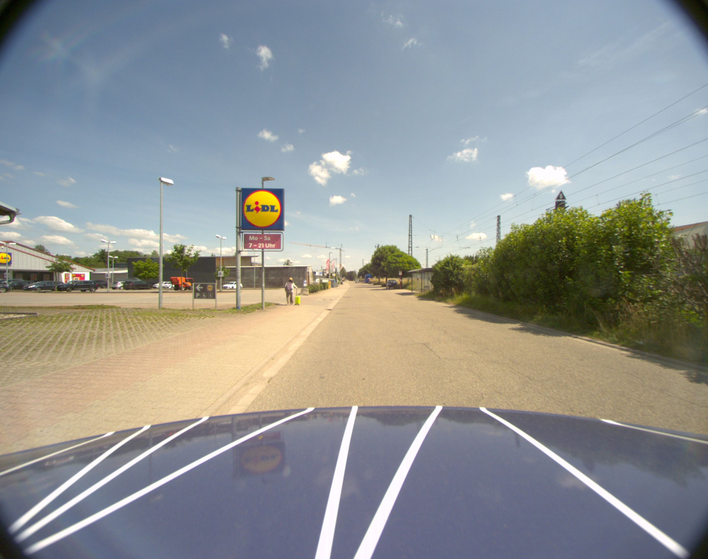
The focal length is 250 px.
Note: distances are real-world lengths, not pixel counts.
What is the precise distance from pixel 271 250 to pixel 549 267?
10.9 meters

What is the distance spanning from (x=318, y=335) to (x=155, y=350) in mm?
3945

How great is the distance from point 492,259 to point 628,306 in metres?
6.69

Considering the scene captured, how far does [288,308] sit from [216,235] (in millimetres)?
19264

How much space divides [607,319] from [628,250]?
5.65 ft

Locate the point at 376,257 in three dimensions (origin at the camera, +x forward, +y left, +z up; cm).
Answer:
(5508, -477, 539)

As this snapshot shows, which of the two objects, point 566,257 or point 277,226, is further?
point 277,226

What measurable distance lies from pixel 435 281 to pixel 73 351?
18.4 meters

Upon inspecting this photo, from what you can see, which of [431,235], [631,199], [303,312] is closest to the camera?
[303,312]

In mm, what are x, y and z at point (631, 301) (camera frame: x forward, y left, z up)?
(5943, -6608, -459)

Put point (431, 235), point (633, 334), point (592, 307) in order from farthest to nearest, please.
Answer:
point (431, 235)
point (592, 307)
point (633, 334)

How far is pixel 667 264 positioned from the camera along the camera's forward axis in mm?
6108

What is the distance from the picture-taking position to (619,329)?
6028 mm

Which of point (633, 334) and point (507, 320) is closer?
point (633, 334)

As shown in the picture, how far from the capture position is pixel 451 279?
653 inches

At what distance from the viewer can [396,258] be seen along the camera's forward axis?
38197 millimetres

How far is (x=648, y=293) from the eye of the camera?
6.00m

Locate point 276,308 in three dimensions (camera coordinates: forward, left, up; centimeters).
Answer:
(1385, 438, -145)

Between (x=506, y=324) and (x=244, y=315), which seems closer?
(x=506, y=324)

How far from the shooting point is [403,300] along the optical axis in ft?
61.4

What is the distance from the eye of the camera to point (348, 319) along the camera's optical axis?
35.3 ft

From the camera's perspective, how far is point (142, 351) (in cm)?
550

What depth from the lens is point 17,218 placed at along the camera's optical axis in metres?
9.29
